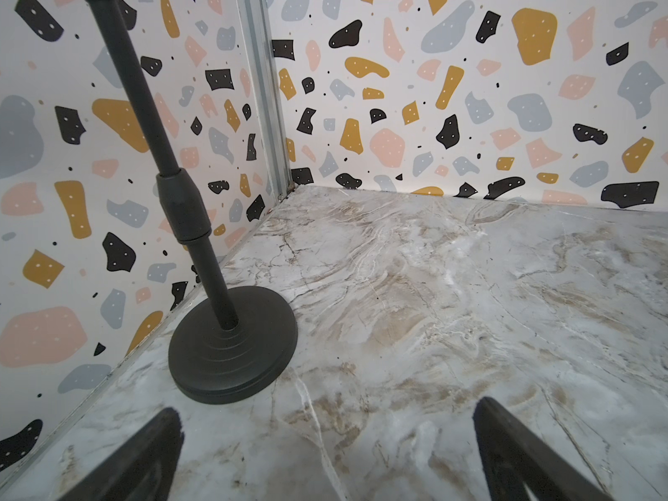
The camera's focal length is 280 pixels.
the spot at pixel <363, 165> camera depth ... 51 cm.
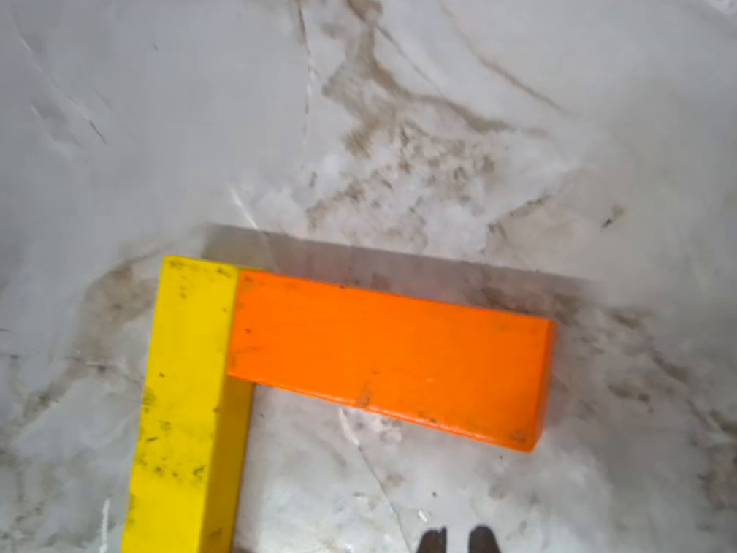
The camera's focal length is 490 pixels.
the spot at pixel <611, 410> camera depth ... 11 cm.
